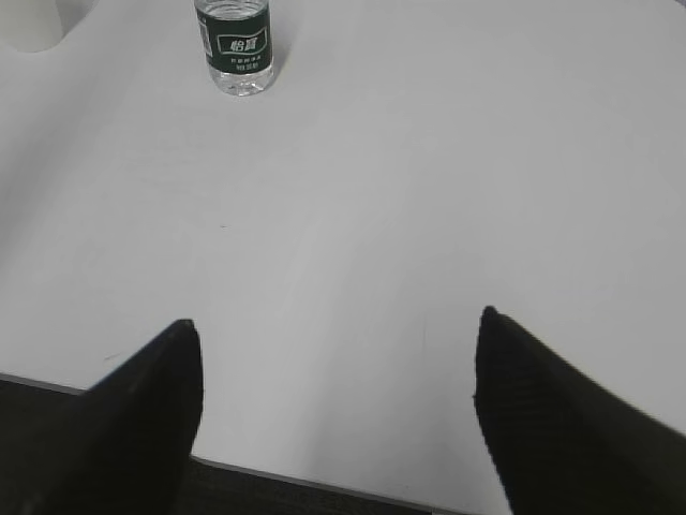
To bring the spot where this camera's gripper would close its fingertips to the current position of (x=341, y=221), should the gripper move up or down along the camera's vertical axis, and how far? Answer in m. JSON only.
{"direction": "up", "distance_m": 0.038}

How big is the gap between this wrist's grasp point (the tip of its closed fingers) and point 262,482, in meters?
0.22

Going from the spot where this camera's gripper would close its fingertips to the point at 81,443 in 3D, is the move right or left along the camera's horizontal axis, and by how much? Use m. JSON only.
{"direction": "left", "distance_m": 0.036}

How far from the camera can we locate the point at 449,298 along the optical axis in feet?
1.24

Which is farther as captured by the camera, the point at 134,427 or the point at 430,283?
the point at 430,283

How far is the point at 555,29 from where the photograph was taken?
0.59 meters

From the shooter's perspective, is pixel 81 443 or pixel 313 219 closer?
pixel 81 443

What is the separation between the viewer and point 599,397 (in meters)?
0.09

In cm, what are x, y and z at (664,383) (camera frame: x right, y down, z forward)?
(20.9, 9.6, 34.7)

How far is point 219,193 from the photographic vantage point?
427 mm

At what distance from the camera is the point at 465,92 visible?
1.699 feet

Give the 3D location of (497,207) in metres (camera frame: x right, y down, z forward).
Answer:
(0.125, -0.025, 0.431)

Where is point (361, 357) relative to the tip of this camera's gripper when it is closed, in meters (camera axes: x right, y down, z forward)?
(0.012, 0.054, 0.227)

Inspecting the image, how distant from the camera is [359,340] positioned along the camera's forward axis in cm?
35.5

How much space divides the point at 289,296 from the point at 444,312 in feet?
0.36

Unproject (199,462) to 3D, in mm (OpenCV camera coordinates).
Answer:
(-84, 131, 307)

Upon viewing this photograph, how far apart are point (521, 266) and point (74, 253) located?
0.33 meters

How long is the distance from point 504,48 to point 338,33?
0.18 m

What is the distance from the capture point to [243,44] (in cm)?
45.1

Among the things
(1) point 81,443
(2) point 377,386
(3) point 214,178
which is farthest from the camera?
(3) point 214,178

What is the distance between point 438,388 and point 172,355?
0.26 metres

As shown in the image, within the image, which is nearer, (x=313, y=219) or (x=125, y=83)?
(x=313, y=219)

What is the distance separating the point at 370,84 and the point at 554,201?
0.685 feet

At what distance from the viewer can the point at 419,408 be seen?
33.0 cm

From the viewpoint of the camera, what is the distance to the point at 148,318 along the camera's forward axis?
0.36m

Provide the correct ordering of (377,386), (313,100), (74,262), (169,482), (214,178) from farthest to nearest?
(313,100), (214,178), (74,262), (377,386), (169,482)

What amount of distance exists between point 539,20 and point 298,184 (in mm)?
365
